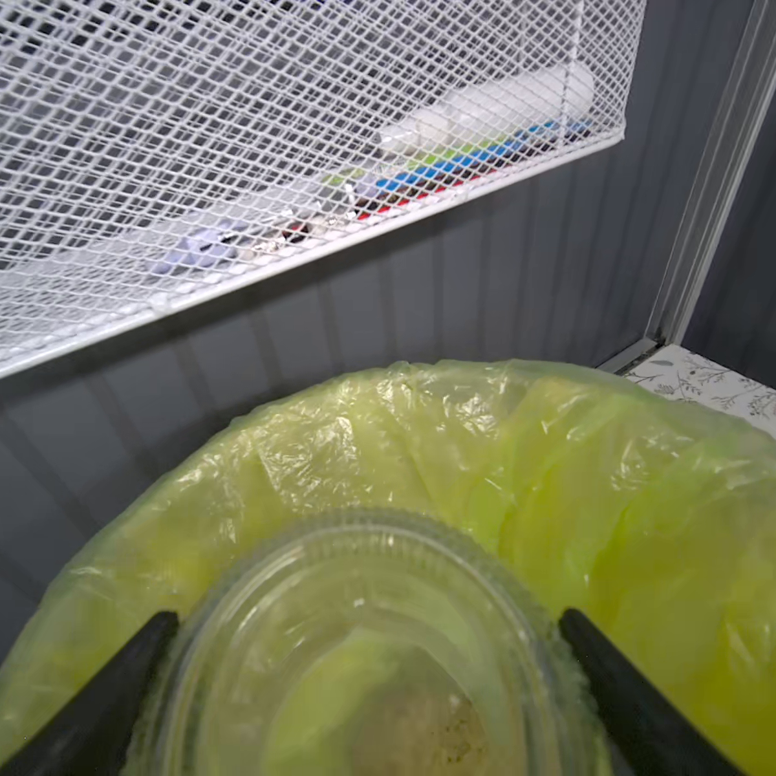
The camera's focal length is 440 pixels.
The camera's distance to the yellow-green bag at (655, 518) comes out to 6.3 inches.
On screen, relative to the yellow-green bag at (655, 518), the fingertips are lower.
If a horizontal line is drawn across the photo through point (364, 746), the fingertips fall above it.
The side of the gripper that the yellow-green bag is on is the right.
